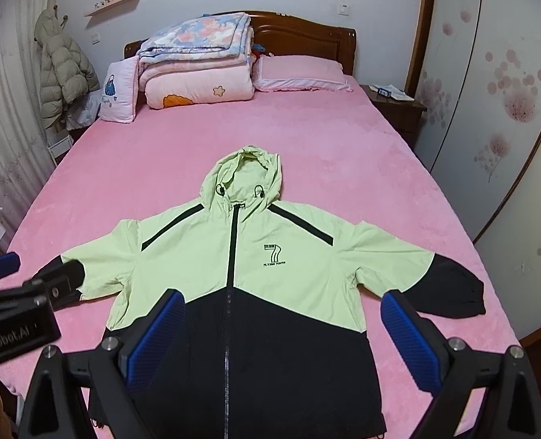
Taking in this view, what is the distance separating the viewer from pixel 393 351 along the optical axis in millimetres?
393

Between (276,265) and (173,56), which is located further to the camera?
(173,56)

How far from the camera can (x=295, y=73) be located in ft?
4.449

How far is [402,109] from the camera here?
4.842ft

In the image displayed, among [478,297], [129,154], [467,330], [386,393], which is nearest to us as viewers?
[386,393]

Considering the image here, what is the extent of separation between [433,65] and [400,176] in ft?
4.670

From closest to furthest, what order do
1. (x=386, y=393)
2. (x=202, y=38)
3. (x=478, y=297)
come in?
(x=386, y=393) → (x=478, y=297) → (x=202, y=38)

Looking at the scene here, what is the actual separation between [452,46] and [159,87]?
75.72 inches

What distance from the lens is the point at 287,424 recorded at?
307mm

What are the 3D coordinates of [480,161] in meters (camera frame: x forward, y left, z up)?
(1.035, -1.231, 0.346)

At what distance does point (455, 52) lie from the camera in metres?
1.023

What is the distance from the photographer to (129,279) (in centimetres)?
49.5

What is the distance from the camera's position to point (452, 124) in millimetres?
1259

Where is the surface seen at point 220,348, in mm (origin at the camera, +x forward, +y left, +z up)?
(411, 95, -240)

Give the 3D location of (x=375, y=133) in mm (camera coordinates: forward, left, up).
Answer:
(1008, -477, 396)

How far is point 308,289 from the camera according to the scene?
50.5 cm

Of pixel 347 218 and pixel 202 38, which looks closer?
pixel 347 218

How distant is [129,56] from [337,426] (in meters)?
2.281

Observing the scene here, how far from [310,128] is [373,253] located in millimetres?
671

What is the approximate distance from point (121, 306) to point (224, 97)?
1.137 m

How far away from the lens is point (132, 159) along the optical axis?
0.878 m

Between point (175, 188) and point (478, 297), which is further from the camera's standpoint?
point (175, 188)

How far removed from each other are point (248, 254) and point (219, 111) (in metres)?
0.881
